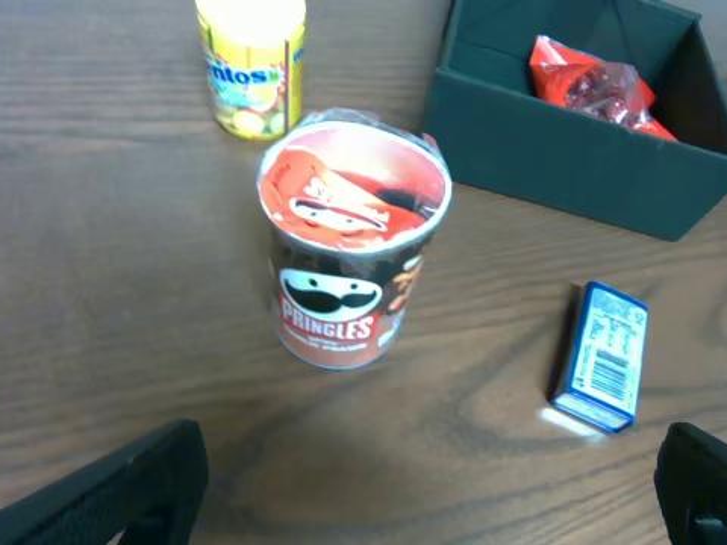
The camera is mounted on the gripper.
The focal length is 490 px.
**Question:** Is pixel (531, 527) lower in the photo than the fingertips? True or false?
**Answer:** True.

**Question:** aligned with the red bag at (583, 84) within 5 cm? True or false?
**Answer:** false

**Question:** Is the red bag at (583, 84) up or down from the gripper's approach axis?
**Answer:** You'd move up.

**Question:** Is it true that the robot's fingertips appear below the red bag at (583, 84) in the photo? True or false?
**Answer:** True.

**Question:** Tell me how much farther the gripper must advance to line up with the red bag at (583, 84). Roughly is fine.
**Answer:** About 32 cm, forward only.

